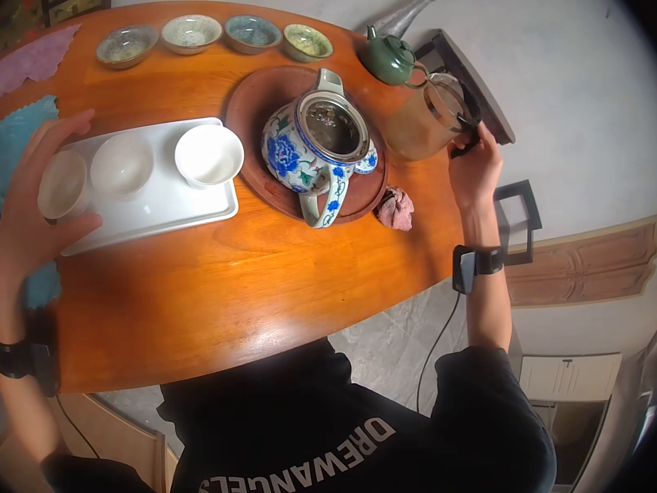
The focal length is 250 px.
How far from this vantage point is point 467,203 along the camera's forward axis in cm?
31.6

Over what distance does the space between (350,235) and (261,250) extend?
0.127 m

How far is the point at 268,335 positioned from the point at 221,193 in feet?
0.538

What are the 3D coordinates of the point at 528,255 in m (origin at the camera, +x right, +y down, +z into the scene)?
(1.423, 0.077, 1.374)

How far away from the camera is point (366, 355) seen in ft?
4.100

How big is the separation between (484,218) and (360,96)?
282 mm

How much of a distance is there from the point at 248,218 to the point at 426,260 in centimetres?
31.3

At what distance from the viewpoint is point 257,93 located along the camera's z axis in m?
0.272

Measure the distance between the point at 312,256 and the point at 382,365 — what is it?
1233 millimetres

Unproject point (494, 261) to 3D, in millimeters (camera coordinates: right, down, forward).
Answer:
(245, 24, 312)

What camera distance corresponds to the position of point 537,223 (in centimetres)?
145.2

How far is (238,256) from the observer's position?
0.261 metres

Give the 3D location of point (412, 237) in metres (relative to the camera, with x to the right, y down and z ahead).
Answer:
(0.142, -0.015, 0.412)

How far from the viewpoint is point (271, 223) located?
11.26 inches

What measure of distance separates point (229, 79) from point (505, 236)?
2.090m

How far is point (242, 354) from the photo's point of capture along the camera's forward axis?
0.816 ft

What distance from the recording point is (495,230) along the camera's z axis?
30.7 centimetres

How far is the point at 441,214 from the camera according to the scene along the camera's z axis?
481 millimetres
